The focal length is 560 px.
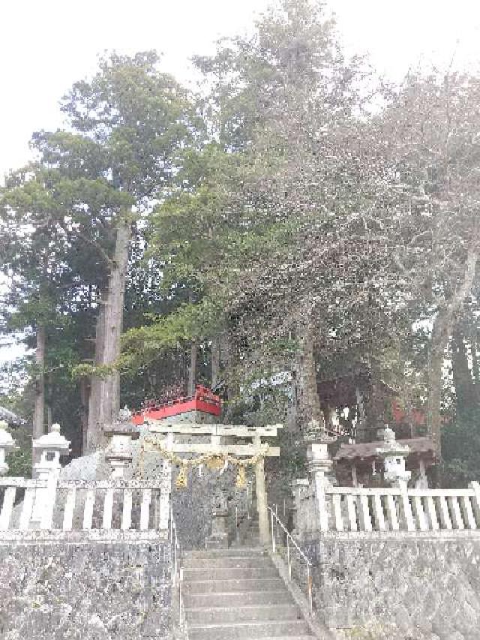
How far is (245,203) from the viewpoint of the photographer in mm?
14344

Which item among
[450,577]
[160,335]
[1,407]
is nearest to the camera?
[450,577]

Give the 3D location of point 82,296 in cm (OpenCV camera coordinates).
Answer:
(-620, -92, 2205)

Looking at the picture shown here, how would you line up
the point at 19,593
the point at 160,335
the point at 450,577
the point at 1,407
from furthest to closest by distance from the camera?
the point at 160,335 → the point at 1,407 → the point at 450,577 → the point at 19,593

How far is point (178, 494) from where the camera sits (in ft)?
44.9

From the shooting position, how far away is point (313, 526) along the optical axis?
8.34m

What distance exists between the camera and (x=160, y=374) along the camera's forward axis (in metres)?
20.7

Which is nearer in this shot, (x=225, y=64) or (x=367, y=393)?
(x=367, y=393)

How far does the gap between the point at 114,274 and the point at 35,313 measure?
3.00 m

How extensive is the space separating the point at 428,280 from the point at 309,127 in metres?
5.21

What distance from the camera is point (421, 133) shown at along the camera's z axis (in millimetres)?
12297

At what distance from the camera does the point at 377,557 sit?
8117 millimetres

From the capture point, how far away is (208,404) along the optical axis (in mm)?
16188

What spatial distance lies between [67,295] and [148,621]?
54.7ft

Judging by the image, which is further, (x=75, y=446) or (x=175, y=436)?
(x=75, y=446)

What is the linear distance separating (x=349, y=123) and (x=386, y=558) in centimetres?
1044

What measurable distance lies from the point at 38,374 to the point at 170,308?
17.0ft

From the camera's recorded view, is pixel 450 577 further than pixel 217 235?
No

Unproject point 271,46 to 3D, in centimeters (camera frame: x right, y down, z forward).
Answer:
(106, -935, 1908)

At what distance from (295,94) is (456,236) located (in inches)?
294

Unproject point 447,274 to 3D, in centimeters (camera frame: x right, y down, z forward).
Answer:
(461, -100, 1242)

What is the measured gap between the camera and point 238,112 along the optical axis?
1875cm

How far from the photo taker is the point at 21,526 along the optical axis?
7180 mm
